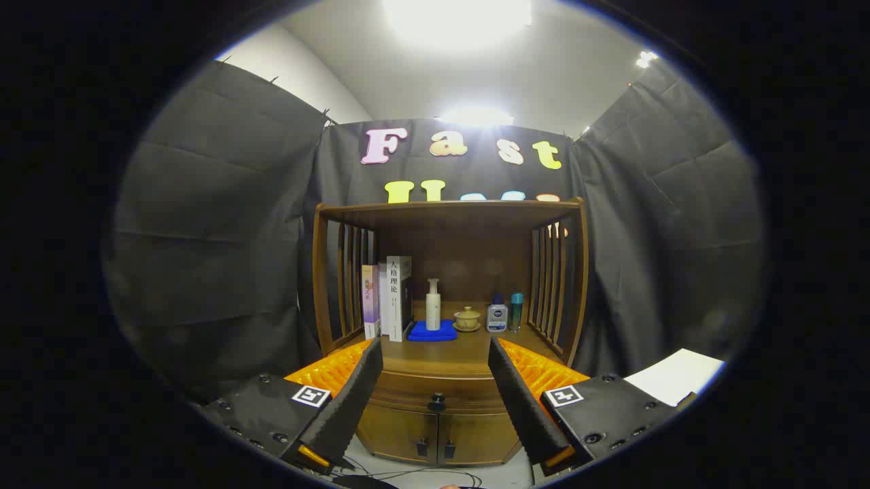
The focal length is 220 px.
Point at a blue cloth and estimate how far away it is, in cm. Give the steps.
Location: (421, 335)
Edge pixels: (411, 332), (455, 329)
Size in the image = sqrt((455 - 411)^2 + (332 - 329)^2) = 44 px
Actual size: about 12.5 cm
Depth = focal length * actual size / size in the image = 220 * 12.5 / 44 = 62.5 cm
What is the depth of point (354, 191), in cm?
111.8
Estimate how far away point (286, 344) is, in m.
0.806
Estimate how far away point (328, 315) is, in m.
0.456
